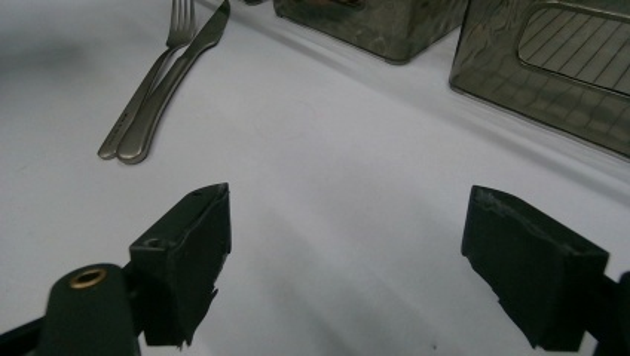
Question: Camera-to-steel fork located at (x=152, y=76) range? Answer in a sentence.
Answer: The range from the camera to the steel fork located at (x=152, y=76) is 0.245 m.

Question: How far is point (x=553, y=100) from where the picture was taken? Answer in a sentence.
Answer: The camera sees point (x=553, y=100) at a depth of 0.169 m.

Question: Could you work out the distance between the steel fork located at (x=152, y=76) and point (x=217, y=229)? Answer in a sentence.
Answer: The real-world distance between the steel fork located at (x=152, y=76) and point (x=217, y=229) is approximately 0.208 m.

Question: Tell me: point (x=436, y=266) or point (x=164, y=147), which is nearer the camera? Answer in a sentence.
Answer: Between point (x=436, y=266) and point (x=164, y=147), the one that comes first in depth is point (x=436, y=266).

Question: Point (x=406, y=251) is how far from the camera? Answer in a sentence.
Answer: Point (x=406, y=251) appears at a camera distance of 0.138 m.

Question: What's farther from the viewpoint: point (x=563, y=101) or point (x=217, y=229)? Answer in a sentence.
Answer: Of point (x=563, y=101) and point (x=217, y=229), the one sitting further away is point (x=563, y=101).

